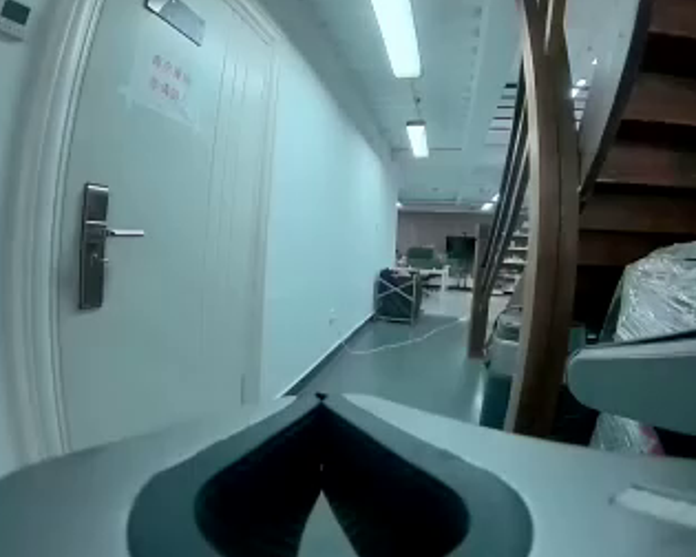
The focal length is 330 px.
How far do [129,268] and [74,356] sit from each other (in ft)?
0.958

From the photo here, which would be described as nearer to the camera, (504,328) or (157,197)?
(157,197)

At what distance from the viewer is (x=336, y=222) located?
2.587 meters

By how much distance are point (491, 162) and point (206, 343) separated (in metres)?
4.126

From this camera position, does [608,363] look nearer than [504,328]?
Yes

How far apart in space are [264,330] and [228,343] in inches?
11.01

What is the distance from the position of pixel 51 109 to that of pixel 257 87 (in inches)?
38.07

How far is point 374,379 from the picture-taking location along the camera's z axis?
2.508 m

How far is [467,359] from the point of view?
299.4 cm

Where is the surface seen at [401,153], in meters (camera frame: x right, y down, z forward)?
(0.687, -1.562, 4.012)

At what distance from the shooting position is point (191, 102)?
3.205 ft

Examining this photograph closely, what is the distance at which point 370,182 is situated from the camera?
11.465ft

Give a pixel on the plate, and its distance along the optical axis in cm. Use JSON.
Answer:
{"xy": [93, 244], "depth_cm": 73.2}

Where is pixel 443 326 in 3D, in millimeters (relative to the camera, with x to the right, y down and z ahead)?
(1144, 583, 4014)

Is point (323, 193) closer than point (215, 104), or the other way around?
point (215, 104)

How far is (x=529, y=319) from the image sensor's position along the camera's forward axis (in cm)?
113.0

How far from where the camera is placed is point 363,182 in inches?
127.07

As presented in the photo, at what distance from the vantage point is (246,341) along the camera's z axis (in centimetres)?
152.4
